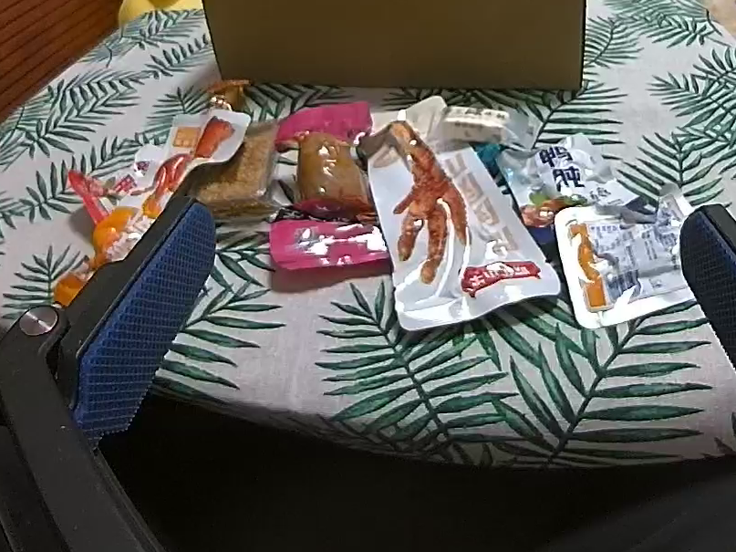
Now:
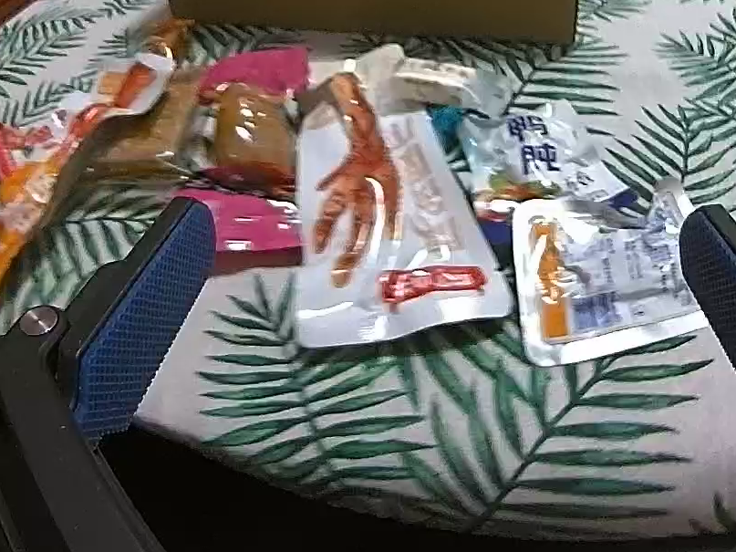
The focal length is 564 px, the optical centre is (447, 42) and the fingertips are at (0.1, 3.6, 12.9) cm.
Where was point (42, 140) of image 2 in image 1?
[127, 189]
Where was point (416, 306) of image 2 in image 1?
[489, 292]
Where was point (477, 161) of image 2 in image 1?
[517, 184]
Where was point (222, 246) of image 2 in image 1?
[318, 263]
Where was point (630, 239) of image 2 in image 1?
[645, 231]
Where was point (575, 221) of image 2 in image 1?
[602, 221]
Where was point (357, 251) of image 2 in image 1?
[437, 256]
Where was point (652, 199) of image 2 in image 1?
[658, 203]
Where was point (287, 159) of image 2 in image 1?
[364, 191]
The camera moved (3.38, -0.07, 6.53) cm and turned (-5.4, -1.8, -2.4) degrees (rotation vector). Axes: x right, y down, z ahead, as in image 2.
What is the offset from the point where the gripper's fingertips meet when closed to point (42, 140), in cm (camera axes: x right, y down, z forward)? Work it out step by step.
Same point in image 1: (127, 189)
Lens distortion: too large to triangulate
Estimated depth ≈ 25.5 cm
Right of the camera ≈ -23.0 cm
Down from the camera ≈ 5.6 cm
Offset = (right, down, depth) − fingertips = (-23.0, 5.6, 25.5) − (0.1, 3.6, 12.9) = (-23.1, 2.0, 12.6) cm
Would closing now pinch that exact spot? no
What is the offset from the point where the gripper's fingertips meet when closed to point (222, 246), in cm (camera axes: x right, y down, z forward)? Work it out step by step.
Same point in image 1: (318, 263)
Lens distortion: too large to triangulate
Estimated depth ≈ 20.3 cm
Right of the camera ≈ -9.0 cm
Down from the camera ≈ 8.2 cm
Offset = (right, down, depth) − fingertips = (-9.0, 8.2, 20.3) − (0.1, 3.6, 12.9) = (-9.1, 4.6, 7.4) cm
Would closing now pinch that exact spot? no
